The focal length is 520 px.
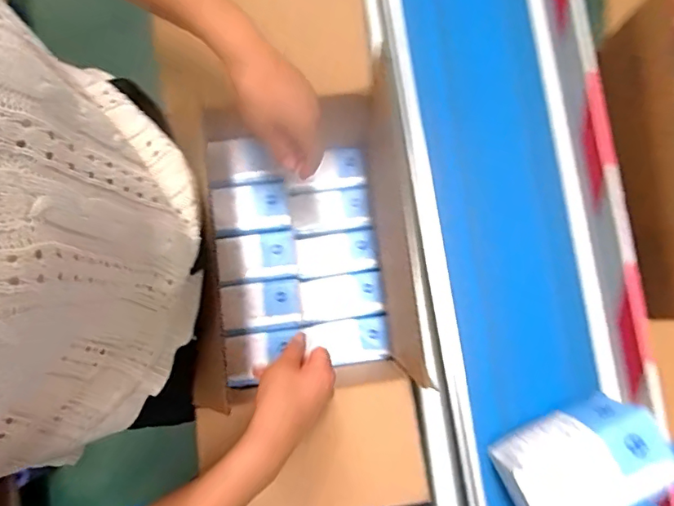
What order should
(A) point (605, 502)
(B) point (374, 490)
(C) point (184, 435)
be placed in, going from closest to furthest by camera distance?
(A) point (605, 502) < (B) point (374, 490) < (C) point (184, 435)

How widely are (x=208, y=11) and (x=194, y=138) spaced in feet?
0.416

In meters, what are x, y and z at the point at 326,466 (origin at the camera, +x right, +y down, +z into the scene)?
(-0.011, 0.225, 0.547)

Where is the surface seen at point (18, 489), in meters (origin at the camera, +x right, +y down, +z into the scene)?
(-0.694, 0.515, 1.131)

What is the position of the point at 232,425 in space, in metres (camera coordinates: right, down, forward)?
(-0.113, 0.187, 0.561)

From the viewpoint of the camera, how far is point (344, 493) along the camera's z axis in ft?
1.768

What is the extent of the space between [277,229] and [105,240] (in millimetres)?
396

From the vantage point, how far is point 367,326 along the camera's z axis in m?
0.743

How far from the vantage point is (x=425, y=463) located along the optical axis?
53.6 cm

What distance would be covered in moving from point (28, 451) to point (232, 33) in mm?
343

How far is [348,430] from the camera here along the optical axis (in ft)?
1.820

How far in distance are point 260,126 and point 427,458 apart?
37.0cm

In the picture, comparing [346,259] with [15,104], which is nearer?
[15,104]

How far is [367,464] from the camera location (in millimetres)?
543

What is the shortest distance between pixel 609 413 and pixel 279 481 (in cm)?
32.5

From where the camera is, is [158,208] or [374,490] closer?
[158,208]

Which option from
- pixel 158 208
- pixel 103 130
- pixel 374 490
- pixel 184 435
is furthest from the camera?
pixel 184 435

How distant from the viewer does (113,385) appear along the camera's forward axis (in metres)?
0.388

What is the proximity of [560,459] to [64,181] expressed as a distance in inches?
15.87

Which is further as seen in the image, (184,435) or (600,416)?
(184,435)

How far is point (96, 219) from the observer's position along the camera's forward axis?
0.270 metres

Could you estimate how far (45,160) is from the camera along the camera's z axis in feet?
0.783

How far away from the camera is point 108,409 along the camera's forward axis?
39.6 centimetres
